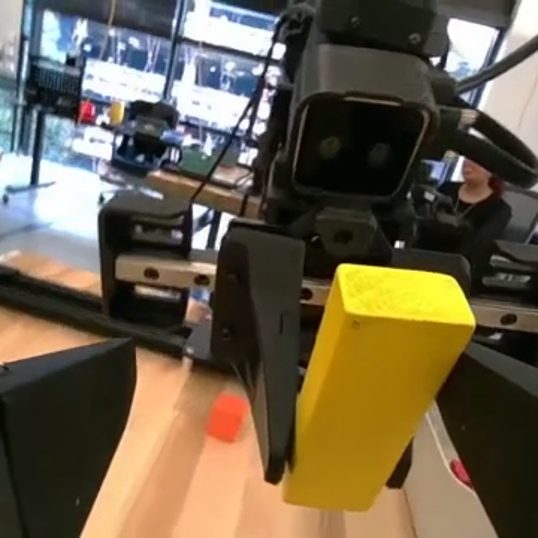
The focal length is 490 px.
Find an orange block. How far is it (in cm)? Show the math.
Position in the image: (229, 408)
Opposite edges: (220, 438), (234, 395)
Size in the image = sqrt((234 - 220)^2 + (438 - 395)^2) = 45 px
True size: about 4.4 cm
Depth = focal length * true size / size in the image = 490 * 4.4 / 45 = 47.9 cm
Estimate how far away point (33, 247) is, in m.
3.064
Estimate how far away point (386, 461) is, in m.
0.115
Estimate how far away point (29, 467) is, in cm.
6.4
